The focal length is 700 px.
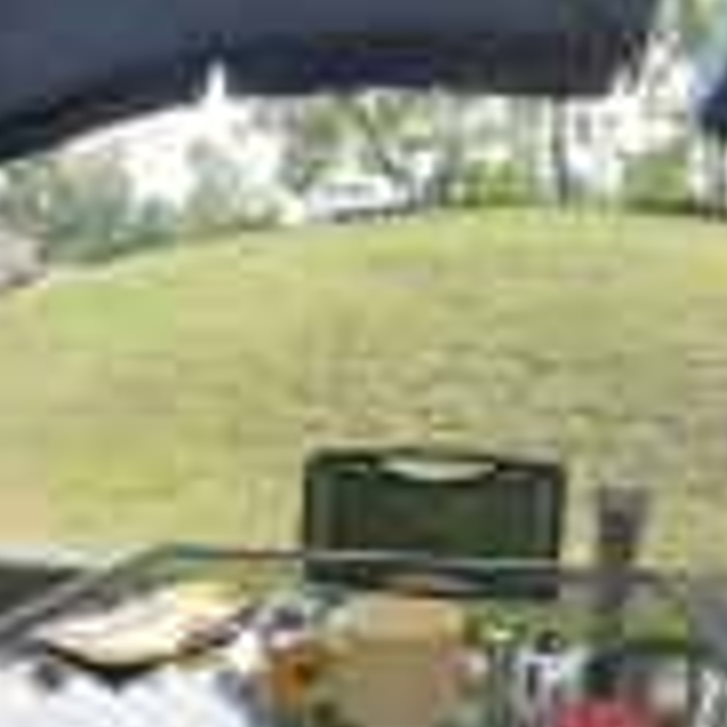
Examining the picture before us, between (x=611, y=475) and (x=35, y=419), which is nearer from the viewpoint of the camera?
(x=611, y=475)

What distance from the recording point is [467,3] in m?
1.812

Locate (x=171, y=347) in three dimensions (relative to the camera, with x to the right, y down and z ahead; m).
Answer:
(-1.275, -0.152, 4.577)

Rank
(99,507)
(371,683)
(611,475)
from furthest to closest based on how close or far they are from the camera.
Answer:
(99,507) → (611,475) → (371,683)

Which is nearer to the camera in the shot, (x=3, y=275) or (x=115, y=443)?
(x=115, y=443)

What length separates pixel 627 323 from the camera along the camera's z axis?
4029 mm

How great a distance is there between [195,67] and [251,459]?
2.233m

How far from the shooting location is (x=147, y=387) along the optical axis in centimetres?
432.7

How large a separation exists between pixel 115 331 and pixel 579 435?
127.60 inches

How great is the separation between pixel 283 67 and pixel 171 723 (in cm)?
201.7

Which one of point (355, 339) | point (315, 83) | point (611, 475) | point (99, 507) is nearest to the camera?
point (315, 83)

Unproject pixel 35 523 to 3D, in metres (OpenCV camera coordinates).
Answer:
(-1.898, 0.804, 3.633)

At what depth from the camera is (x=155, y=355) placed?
4547mm

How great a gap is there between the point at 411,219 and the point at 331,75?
2.991 meters

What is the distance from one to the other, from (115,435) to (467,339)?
85.75 inches

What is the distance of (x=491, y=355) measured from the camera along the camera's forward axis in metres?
4.033

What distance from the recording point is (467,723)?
1.508 feet

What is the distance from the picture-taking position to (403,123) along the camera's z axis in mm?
4709

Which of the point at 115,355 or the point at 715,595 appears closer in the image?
the point at 715,595

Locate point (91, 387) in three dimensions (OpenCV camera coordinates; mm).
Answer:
(-1810, 79, 4442)

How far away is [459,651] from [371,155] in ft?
15.166

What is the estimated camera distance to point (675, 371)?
146.80 inches

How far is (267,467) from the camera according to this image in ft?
12.190
